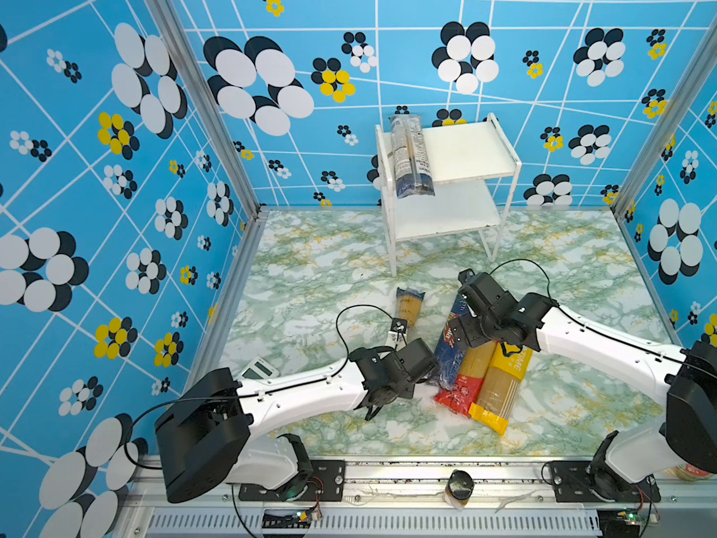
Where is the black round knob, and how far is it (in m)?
(459, 484), 0.657 m
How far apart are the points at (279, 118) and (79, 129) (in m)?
0.461
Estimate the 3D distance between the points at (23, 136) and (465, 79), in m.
0.834
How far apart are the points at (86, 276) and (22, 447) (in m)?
0.256
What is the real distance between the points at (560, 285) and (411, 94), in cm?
64.4
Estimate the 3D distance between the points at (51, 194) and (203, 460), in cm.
48.2
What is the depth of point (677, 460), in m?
0.509
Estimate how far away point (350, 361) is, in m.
0.578
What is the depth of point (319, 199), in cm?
125.0
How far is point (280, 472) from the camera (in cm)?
60.4
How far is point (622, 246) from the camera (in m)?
1.138
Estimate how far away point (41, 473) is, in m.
0.578
